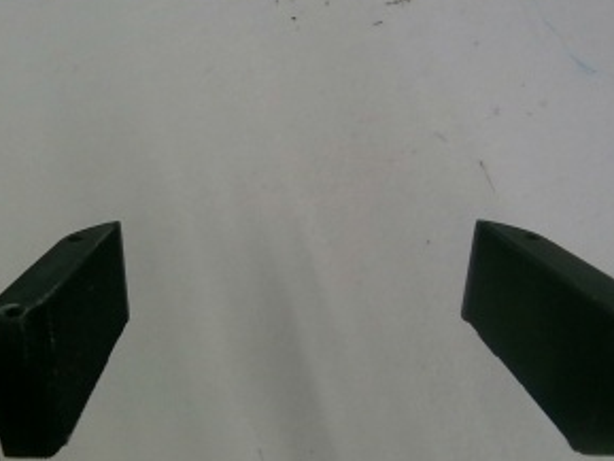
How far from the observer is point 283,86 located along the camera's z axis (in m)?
0.216

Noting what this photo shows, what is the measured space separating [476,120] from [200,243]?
0.447 feet

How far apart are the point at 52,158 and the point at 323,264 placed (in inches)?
5.24

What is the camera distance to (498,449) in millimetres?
189

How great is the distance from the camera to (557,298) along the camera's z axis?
86 millimetres

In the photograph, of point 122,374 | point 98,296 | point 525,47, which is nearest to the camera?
point 98,296

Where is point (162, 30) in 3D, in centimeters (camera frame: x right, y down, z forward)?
(-7.1, -9.8, 21.8)

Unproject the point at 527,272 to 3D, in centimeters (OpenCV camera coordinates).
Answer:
(4.1, 0.8, 9.2)

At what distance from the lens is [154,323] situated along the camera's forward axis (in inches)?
7.42

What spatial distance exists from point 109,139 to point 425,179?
145 millimetres

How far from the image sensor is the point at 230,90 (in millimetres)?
213

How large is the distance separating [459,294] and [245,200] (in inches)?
3.88

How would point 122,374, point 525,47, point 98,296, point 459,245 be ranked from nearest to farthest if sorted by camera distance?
1. point 98,296
2. point 122,374
3. point 459,245
4. point 525,47

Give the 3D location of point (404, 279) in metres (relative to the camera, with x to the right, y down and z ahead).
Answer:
(0.040, 0.020, 0.200)

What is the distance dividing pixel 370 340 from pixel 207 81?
0.138 metres

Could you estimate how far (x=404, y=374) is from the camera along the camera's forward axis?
0.192 meters

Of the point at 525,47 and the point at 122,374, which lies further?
the point at 525,47

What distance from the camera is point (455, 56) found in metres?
0.225

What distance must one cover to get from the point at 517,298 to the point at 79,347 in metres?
0.083

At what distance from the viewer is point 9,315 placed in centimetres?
6.5

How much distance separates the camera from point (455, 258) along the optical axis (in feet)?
0.668

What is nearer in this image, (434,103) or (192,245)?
(192,245)

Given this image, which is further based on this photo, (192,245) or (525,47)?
(525,47)
